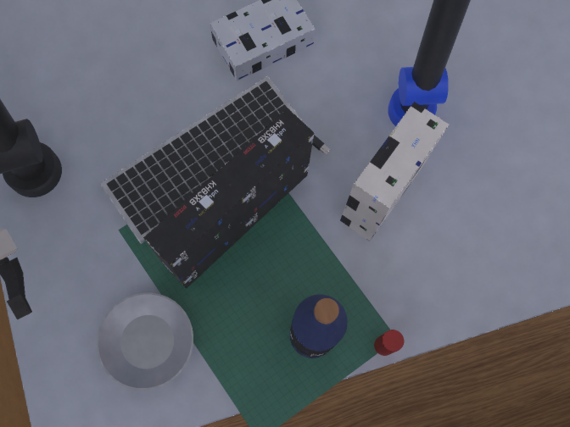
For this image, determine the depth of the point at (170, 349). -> 111.8 cm
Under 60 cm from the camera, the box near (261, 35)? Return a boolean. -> false
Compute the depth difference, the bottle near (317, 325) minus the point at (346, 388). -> -86.5 cm
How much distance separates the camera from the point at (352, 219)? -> 113.8 cm
